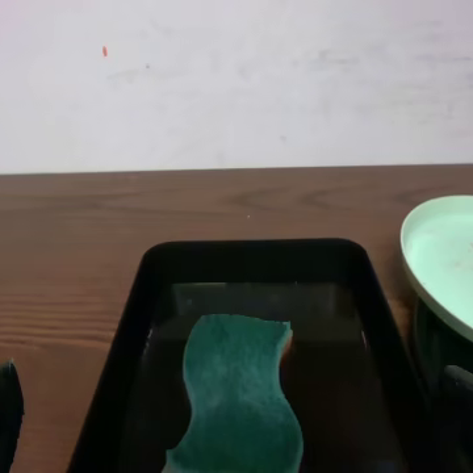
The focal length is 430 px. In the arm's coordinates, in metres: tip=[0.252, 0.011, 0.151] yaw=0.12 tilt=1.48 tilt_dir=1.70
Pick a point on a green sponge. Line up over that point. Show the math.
Green sponge: at (242, 439)
Going straight down, the gripper lands: below the picture
Offset right in the picture ≈ 0.004 m
Offset up in the picture ≈ 0.074 m
Picture right, in the arm's axes = (cos(yaw), sin(yaw)) = (cos(0.12), sin(0.12)) = (0.993, 0.120)
Picture up, in the arm's axes = (-sin(yaw), cos(yaw)) = (-0.120, 0.993)
Move = offset right · picture right + offset up · picture up = 0.004 · (0.993, 0.120) + 0.074 · (-0.120, 0.993) = (-0.005, 0.074) m
New position = tip + move = (0.252, 0.011) + (-0.005, 0.074) = (0.247, 0.085) m
Distance to move = √((-0.005)² + 0.074²) = 0.074 m
Already lined up (within 0.02 m)? 0.074 ≥ 0.02, so no
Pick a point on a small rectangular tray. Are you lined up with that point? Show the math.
Small rectangular tray: at (304, 281)
Going straight down, the gripper lands: below the picture
Offset right in the picture ≈ 0.063 m
Offset up in the picture ≈ 0.240 m
Picture right, in the arm's axes = (cos(yaw), sin(yaw)) = (cos(0.12), sin(0.12)) = (0.993, 0.120)
Picture up, in the arm's axes = (-sin(yaw), cos(yaw)) = (-0.120, 0.993)
Move = offset right · picture right + offset up · picture up = 0.063 · (0.993, 0.120) + 0.240 · (-0.120, 0.993) = (0.034, 0.246) m
New position = tip + move = (0.252, 0.011) + (0.034, 0.246) = (0.286, 0.257) m
Distance to move = √(0.034² + 0.246²) = 0.248 m
Lined up (within 0.02 m)? 0.248 ≥ 0.02, so no
